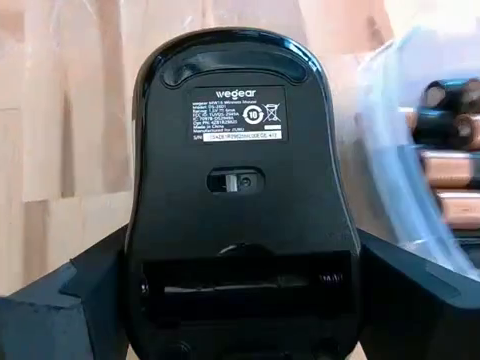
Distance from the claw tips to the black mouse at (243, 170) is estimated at 4 cm.
